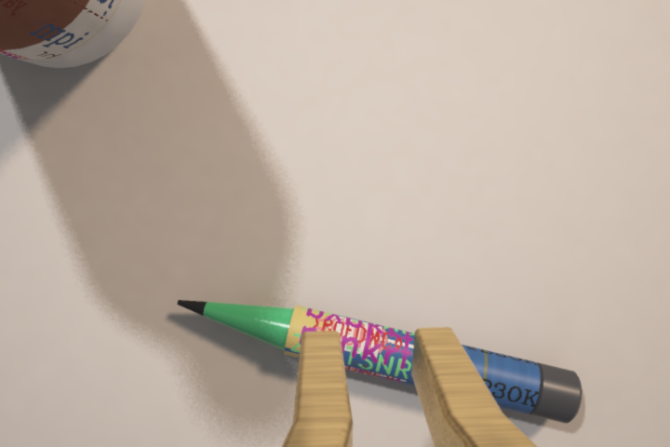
Input: alignment move for point (572, 393)? In mm, please. Leave out the unit. Positive means right and up.
Output: [64, -46]
Input: In this image, is the marker less than 28 mm from the tips of the fingers? Answer yes or no.
Output: no
Input: How far does the TCP still need to travel forward to reach the level of point (431, 68)? In mm, please. Leave out the unit.
Output: 90
Input: Test item: indicate whether point (431, 68) is located left or right of the gripper.
Output: right
